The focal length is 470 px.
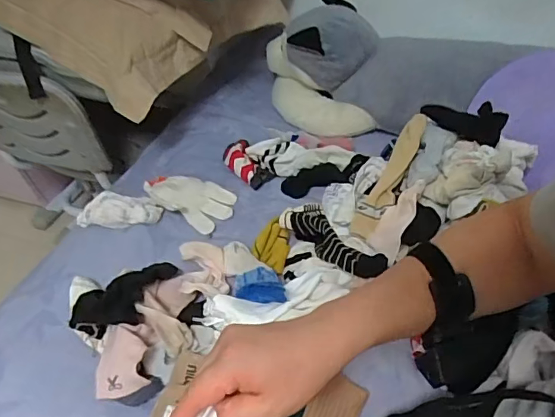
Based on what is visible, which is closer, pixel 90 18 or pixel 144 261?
pixel 144 261

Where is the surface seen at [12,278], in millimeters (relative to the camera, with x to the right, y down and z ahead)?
(-807, 214, 1505)

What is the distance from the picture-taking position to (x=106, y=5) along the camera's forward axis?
813 millimetres

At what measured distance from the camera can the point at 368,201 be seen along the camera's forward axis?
2.339 ft

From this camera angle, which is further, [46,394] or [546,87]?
[546,87]

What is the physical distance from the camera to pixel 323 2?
0.931 meters

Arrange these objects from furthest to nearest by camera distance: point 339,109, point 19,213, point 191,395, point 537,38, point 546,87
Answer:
point 19,213 > point 537,38 > point 339,109 > point 546,87 > point 191,395

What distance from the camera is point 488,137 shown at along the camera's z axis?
2.294 feet

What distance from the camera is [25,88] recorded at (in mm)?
934

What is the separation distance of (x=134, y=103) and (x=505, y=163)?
571 mm

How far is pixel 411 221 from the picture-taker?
647 millimetres

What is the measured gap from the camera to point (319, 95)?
0.926 m

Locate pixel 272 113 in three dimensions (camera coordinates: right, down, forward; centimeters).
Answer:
(-1.0, -20.4, 101.5)

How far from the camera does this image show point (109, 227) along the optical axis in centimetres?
79.7

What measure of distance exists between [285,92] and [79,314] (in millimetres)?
569

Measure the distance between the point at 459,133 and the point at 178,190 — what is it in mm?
479

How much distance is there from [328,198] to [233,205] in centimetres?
17.0

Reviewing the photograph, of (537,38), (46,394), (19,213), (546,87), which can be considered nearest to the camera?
(46,394)

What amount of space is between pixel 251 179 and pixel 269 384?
21.63 inches

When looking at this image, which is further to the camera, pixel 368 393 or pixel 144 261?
pixel 144 261

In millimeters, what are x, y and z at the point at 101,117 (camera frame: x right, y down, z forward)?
(-428, -222, 1191)

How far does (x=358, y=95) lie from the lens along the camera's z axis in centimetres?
88.2

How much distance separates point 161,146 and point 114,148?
37.1 centimetres
